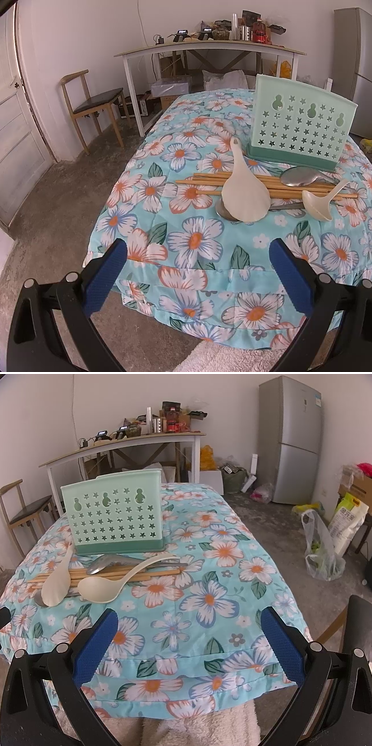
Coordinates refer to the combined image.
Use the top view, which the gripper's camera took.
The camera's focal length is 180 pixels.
Q: Find the real distance, not the image one, between the flat white rice paddle seen at (243, 194) and the steel spoon seen at (223, 213).
A: roughly 3.8 cm
Q: Work out how far the flowered cloth seen at (193, 237) is from the camera's viewpoint.
A: roughly 19.3 cm
Q: How much distance separates the camera from the steel spoon seen at (223, 213)?
A: roughly 20.9 cm
Q: Need depth of pixel (124, 331) from the camera.
A: roughly 47.4 cm
Q: Distance of the flat white rice paddle seen at (243, 194) from the lens?
A: roughly 21.9 cm
